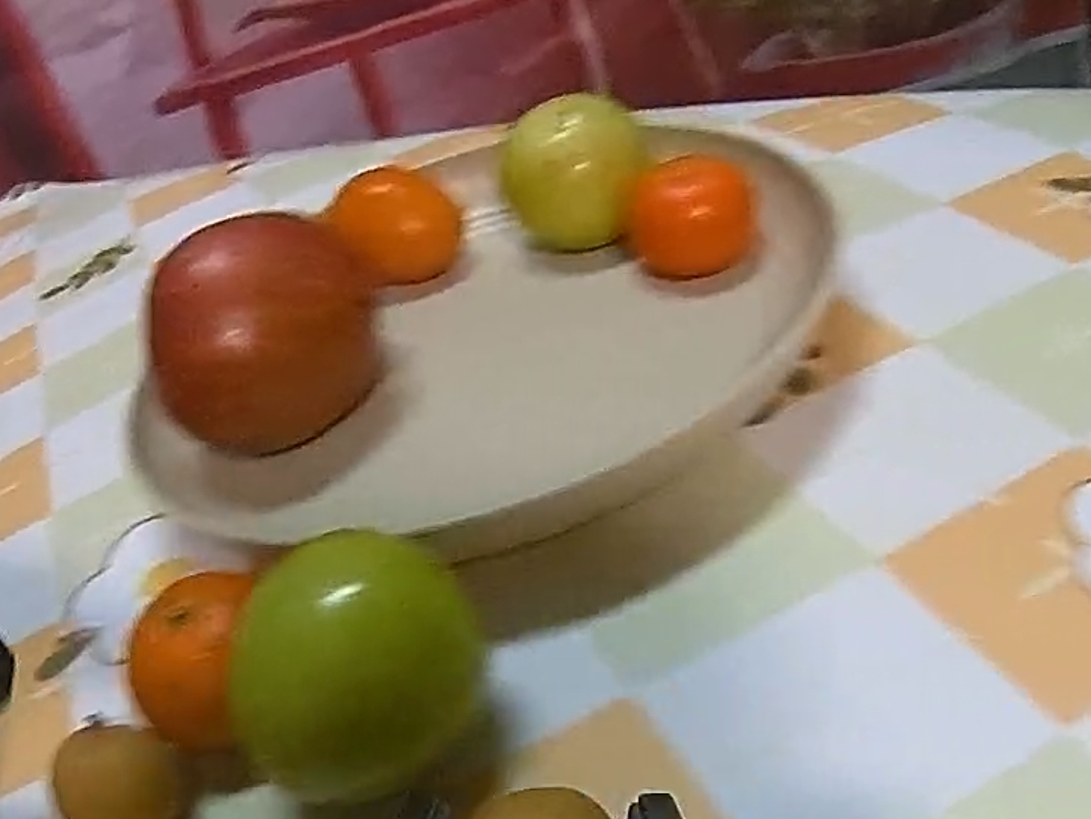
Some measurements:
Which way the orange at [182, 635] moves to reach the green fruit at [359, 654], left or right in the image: right.
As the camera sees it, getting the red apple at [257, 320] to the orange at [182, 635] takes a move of 0.001m left, 0.074m down and 0.054m back.
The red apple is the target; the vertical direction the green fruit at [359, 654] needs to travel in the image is up.
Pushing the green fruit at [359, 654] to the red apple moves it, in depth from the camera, farther
